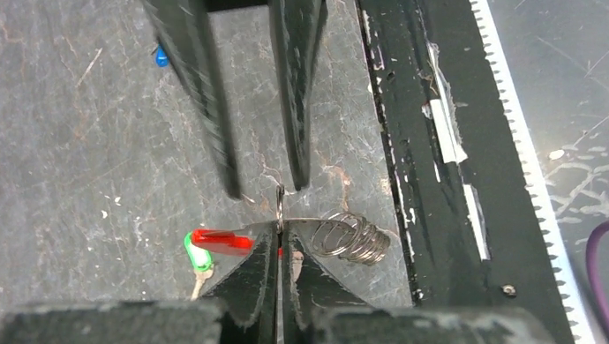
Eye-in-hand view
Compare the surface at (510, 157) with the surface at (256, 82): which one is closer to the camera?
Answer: the surface at (510, 157)
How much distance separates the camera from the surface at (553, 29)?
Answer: 39.1 cm
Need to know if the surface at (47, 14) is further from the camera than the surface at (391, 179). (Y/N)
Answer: Y
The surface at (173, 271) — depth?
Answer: 42.0 cm
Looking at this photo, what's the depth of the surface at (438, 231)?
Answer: 36.4 cm
